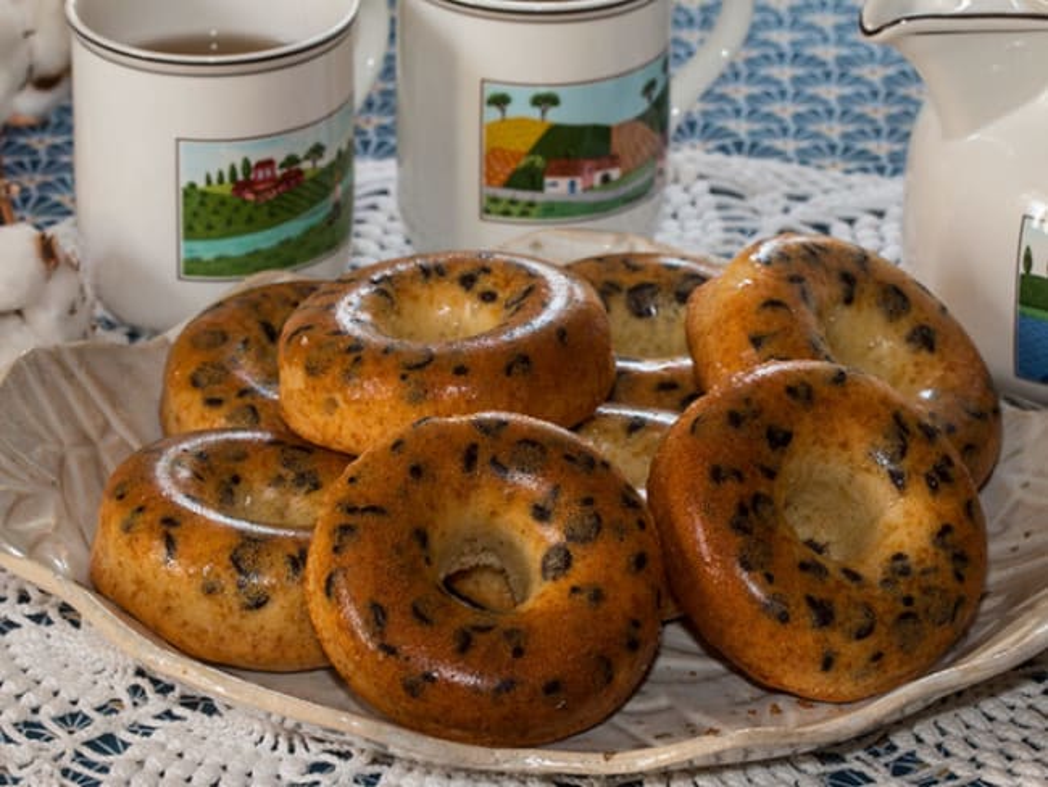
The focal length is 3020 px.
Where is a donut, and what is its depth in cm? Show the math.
Pixel: (508, 532)
Edges: (318, 529), (657, 632)
Size in the image = sqrt((657 - 318)**2 + (632 - 529)**2) = 354 px
Actual size ~ 7.5 cm
Distance = focal length * actual size / size in the image = 3020 * 7.5 / 354 = 64.0 cm
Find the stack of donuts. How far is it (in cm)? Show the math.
Pixel: (563, 481)
Edges: (99, 513), (995, 455)
Size in the image = sqrt((995 - 99)**2 + (513 - 455)**2) = 898 px
Actual size ~ 19.7 cm
Distance = focal length * actual size / size in the image = 3020 * 19.7 / 898 = 66.3 cm
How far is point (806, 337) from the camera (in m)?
0.697
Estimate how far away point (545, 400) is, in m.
0.685
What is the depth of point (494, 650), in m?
0.626
